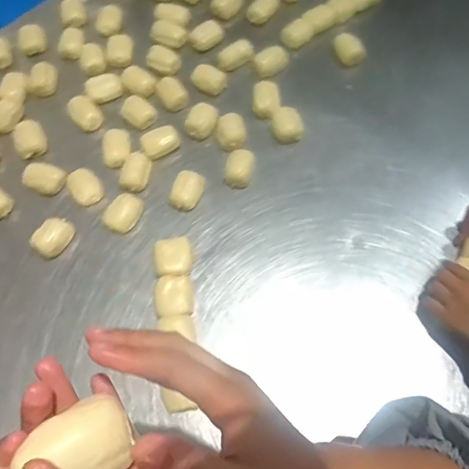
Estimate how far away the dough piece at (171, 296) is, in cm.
59.5
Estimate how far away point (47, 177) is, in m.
0.645
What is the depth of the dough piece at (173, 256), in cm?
62.0
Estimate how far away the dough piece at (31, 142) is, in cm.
70.2
